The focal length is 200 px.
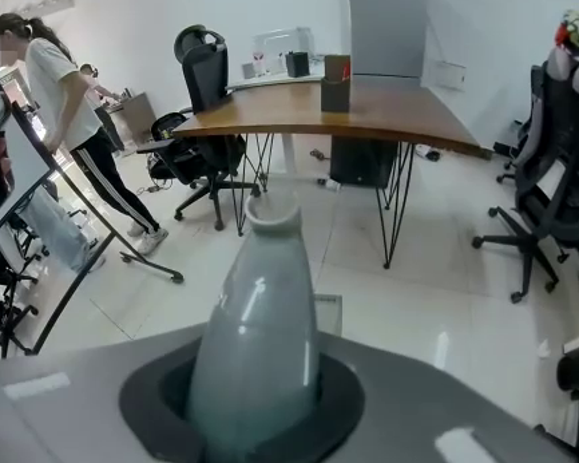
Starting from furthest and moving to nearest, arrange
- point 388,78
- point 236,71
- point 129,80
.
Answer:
point 129,80 > point 236,71 > point 388,78

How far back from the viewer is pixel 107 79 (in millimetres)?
1983

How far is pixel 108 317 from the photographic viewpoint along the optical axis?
89.0 cm

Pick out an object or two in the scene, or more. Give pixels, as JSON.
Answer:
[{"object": "rounded grey handle", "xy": [260, 291]}, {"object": "pan", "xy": [330, 315]}]

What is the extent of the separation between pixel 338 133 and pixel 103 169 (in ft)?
3.895

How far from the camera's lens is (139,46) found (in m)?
1.586

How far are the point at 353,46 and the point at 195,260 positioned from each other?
1749 millimetres

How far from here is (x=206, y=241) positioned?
1.242 metres

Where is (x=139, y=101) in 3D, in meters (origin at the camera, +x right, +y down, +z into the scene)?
(-2.226, -2.016, 2.189)

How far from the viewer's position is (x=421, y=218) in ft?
4.127

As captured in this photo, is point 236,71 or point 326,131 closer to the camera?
point 326,131

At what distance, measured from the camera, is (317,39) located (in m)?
1.419

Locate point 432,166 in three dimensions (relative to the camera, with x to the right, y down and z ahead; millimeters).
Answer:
(1287, -545, 1609)

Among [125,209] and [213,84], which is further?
[125,209]

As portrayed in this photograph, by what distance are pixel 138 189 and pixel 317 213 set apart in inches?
71.98

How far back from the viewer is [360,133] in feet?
1.654

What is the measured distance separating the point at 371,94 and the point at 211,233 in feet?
3.850

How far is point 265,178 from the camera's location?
5.221 ft
